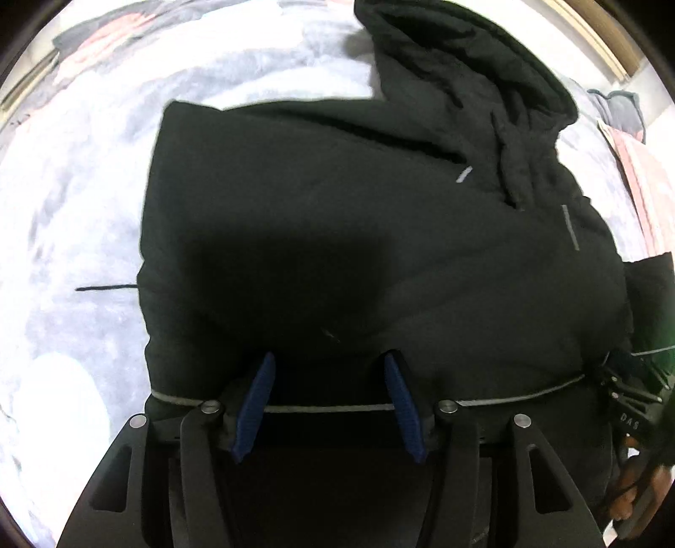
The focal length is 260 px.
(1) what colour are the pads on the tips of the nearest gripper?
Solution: they're blue.
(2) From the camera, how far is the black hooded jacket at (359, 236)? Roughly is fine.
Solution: 118 mm
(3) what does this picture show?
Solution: a black hooded garment lies on a pale patterned fabric surface, with gripper jaws at the bottom of the view.
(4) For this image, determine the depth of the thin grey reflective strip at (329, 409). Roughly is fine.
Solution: 109 mm
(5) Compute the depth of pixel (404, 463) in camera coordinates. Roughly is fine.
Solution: 101 mm
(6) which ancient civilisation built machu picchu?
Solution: the inca built it, in the 15th century.
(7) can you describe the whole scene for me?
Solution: a dark garment with a hood is spread out on a soft-looking cloth with white, grey and pink patches. two black gripper jaws come in from the bottom edge over a thin pale line on the garment. at the right, another dark gripper-like device is near the garment, with what looks like part of a hand below it.
